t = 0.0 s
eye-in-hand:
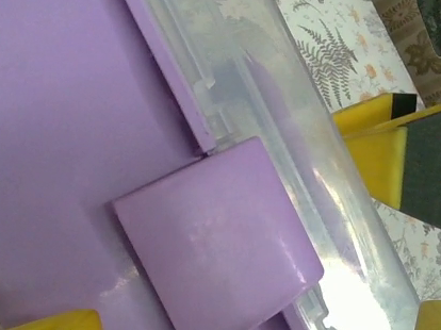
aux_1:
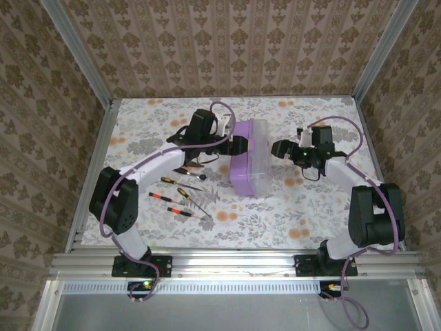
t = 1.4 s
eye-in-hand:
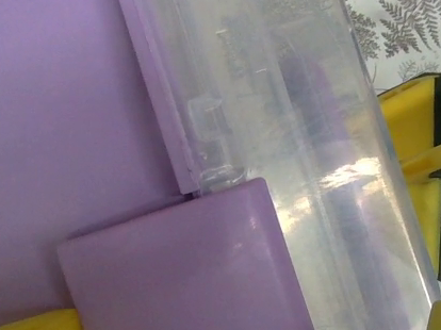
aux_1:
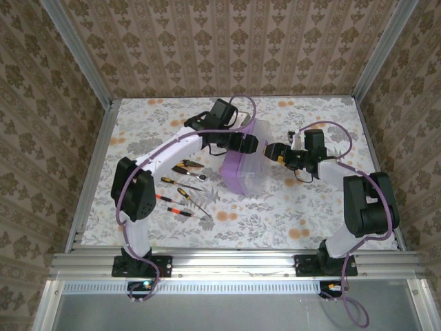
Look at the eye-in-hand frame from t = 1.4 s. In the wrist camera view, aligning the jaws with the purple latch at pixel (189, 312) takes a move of 0.6 inches to the left and 0.2 inches up.
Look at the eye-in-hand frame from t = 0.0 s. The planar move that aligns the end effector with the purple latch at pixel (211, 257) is 0.5 inches to the left and 0.3 inches up.
